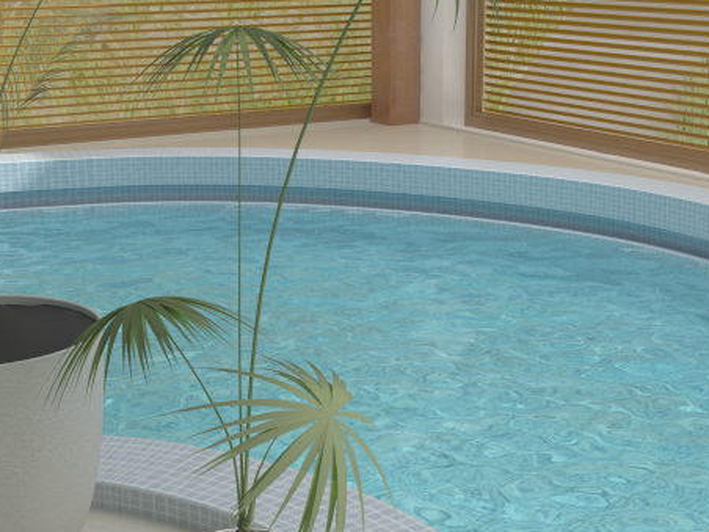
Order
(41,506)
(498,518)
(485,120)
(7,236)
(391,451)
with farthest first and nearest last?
(485,120) > (7,236) > (391,451) > (498,518) > (41,506)

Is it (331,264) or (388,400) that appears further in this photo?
(331,264)

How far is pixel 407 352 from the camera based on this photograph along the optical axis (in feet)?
20.5

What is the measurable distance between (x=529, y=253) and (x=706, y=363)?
85.0 inches

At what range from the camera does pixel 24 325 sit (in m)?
3.29

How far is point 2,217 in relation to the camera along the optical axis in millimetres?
9161

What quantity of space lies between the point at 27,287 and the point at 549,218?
3.38 meters

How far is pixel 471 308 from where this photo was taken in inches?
275

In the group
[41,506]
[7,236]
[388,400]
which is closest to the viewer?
[41,506]

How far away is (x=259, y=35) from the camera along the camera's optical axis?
113 inches

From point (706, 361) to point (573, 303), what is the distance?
3.44 ft

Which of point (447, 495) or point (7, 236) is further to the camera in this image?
point (7, 236)

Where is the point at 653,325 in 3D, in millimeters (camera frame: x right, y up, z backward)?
(1417, -281, -6678)

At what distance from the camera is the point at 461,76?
1142 cm

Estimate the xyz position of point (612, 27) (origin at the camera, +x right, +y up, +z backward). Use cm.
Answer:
(190, 176, -1026)

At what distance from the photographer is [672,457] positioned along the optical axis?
5029 millimetres

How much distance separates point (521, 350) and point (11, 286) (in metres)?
2.82

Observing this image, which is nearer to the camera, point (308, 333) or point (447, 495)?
point (447, 495)

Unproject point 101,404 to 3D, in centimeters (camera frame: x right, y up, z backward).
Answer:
(-62, -34, -341)

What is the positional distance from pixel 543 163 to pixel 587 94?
696cm

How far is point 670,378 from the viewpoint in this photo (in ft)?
19.3

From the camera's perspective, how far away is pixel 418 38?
11514mm

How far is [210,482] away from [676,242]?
4.96 metres
